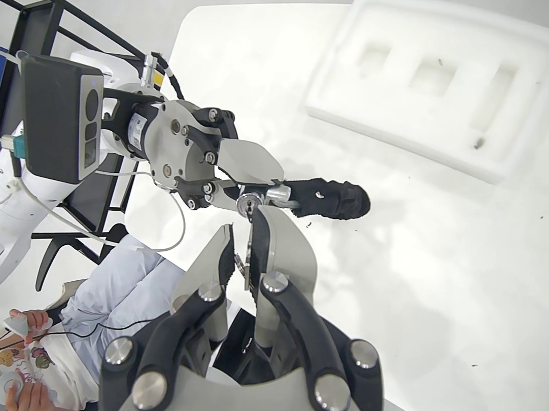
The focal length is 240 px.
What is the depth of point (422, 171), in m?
0.355
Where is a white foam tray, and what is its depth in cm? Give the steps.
Location: (454, 84)
Endpoints: (412, 151), (466, 6)
Span in pixels = sqrt((466 - 412)^2 + (151 - 6)^2) = 155 px
True span: about 21.1 cm
Distance from the camera = focal length * true span / span in pixels = 240 * 21.1 / 155 = 32.7 cm
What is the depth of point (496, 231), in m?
0.311
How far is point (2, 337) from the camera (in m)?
0.674
